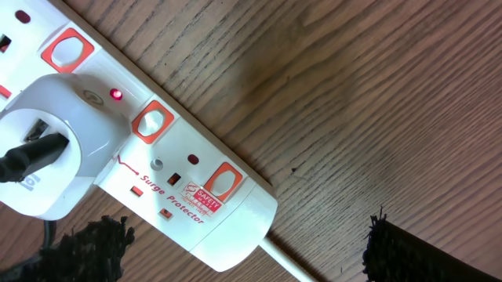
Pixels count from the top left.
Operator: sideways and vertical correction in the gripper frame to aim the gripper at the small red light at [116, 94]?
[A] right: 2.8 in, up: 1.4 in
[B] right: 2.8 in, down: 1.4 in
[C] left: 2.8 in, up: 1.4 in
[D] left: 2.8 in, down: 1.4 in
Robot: C
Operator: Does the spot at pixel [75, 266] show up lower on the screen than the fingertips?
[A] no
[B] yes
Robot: B
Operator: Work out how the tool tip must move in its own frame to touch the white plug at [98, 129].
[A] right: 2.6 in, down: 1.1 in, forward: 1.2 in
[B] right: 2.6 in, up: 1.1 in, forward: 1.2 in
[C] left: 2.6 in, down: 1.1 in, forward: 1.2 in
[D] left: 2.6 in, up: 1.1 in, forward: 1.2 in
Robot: D
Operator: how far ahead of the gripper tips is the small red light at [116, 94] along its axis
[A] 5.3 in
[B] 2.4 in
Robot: B
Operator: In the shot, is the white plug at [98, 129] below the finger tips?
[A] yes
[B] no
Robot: B
